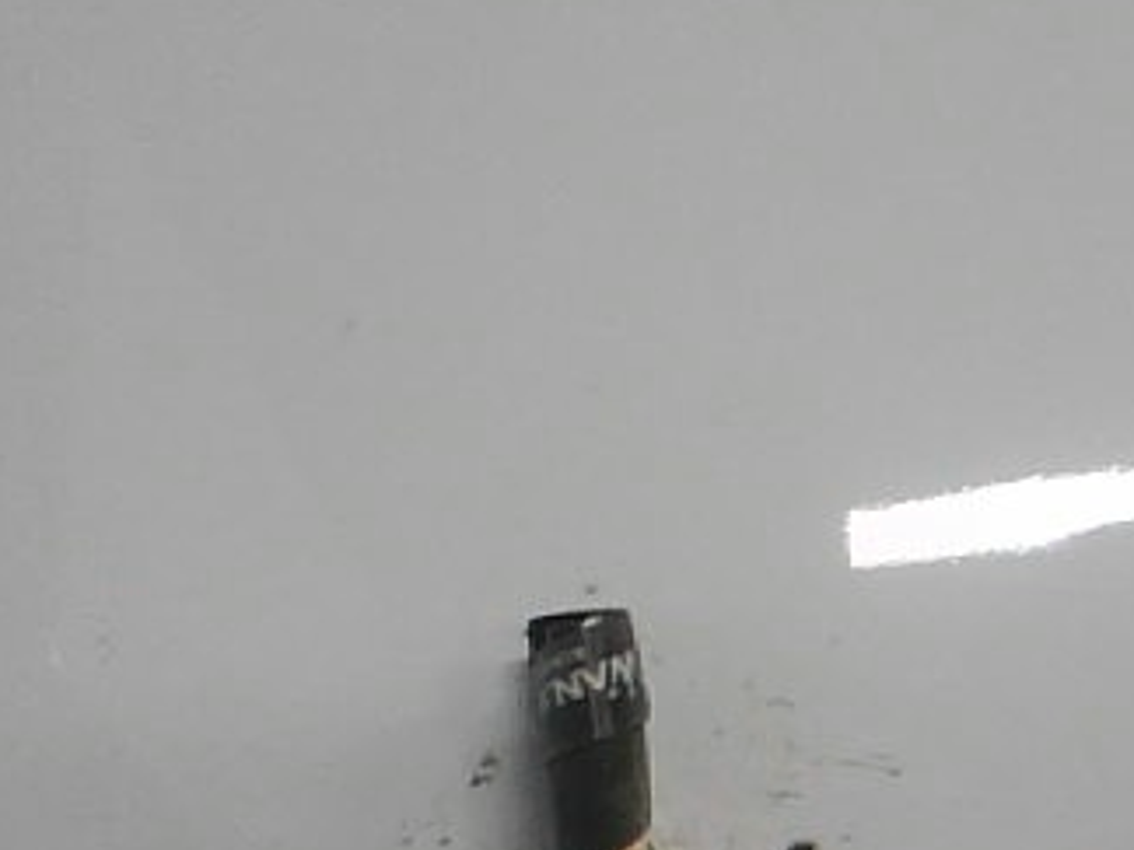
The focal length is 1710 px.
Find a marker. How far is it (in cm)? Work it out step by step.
Pixel: (582, 662)
Edge pixels: (555, 819), (649, 809)
Size in pixels = √((649 − 555)² + (819 − 809)²) = 95 px
Physical size ≈ 1.7 cm
Depth = focal length × physical size ÷ size in pixels = 1710 × 1.7 ÷ 95 = 30.6 cm
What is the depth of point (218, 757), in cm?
33.2
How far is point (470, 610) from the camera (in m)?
0.332
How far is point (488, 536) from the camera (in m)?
0.332
